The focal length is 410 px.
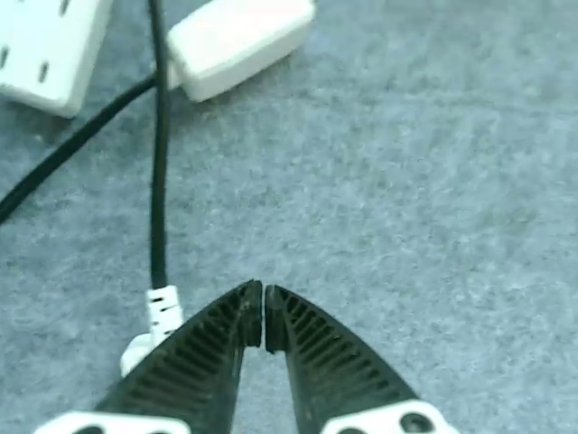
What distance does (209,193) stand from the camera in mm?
163

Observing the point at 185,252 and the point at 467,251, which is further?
the point at 467,251

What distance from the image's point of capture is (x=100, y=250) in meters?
0.15

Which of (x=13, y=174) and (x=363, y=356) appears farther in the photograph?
(x=13, y=174)

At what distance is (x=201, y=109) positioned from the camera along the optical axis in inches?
6.36

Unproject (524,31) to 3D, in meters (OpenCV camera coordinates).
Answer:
(0.106, -0.088, 0.192)

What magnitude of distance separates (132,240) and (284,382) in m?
0.09

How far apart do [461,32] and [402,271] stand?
0.11 metres

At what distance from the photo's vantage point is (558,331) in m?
0.20

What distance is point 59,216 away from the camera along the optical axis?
0.499ft

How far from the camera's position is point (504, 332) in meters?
0.19

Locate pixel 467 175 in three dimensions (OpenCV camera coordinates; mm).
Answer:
(77, -19, 187)

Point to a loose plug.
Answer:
[163, 311]

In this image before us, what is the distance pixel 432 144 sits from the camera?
183mm

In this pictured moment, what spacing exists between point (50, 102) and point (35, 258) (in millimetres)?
57

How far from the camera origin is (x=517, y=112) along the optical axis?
0.630 feet

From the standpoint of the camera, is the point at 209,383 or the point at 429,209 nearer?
the point at 209,383

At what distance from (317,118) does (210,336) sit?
0.10 metres
